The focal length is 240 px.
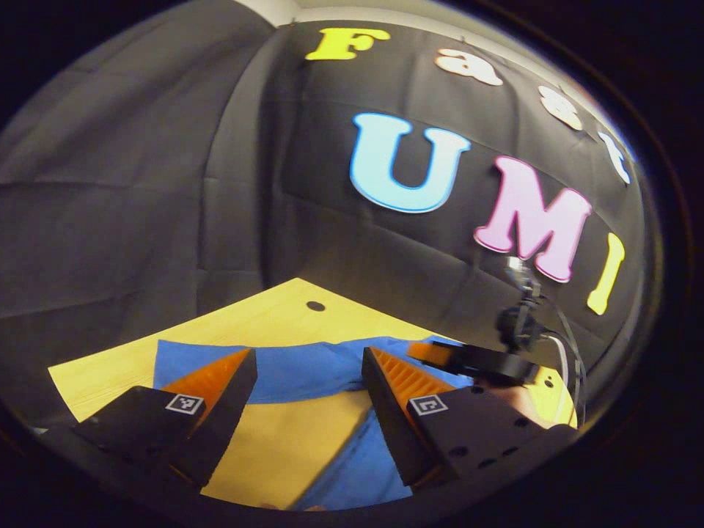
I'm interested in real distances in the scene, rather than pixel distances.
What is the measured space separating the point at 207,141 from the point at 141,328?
718mm

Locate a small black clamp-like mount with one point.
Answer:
(521, 315)

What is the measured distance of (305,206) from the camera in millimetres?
678

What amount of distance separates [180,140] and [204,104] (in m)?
0.168

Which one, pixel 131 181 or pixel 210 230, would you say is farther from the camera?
pixel 210 230

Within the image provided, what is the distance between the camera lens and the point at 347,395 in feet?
0.970

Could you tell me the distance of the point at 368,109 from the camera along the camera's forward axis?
0.538 metres

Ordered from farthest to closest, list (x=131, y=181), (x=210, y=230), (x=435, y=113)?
1. (x=210, y=230)
2. (x=435, y=113)
3. (x=131, y=181)

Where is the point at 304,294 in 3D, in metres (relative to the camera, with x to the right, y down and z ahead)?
(-0.125, 0.093, 0.610)

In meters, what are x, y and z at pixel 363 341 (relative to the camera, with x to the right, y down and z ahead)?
(0.028, 0.182, 0.465)

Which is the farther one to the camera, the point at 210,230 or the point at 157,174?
the point at 210,230

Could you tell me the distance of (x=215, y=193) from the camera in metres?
0.607

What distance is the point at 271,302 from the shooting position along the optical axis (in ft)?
1.661

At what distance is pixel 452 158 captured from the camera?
0.540 meters

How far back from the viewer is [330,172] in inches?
24.66

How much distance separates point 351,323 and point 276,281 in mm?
382

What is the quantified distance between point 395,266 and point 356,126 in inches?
18.70

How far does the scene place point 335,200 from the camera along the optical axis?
653mm

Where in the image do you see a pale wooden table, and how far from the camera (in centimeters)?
[273,323], 42.6 centimeters
